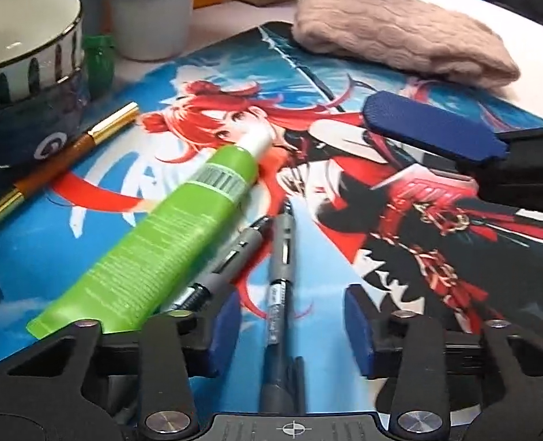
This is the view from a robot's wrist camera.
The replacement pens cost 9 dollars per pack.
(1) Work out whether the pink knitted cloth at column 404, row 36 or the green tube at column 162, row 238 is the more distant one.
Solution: The pink knitted cloth.
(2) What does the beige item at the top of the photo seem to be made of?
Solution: Soft fabric
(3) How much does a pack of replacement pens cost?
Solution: 9 dollars
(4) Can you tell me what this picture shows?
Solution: Several pens and a green tube with a white end lie on a colourful illustrated surface, with dark gripper parts along the bottom edge.
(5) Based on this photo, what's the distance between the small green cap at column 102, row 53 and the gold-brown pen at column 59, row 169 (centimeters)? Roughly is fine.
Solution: 10 cm.
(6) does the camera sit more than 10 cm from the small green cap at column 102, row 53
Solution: Yep.
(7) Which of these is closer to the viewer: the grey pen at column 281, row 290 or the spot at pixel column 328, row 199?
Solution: The grey pen at column 281, row 290.
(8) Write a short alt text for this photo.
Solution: Pens and a green tube on a brightly patterned surface, seen from a gripper's camera.
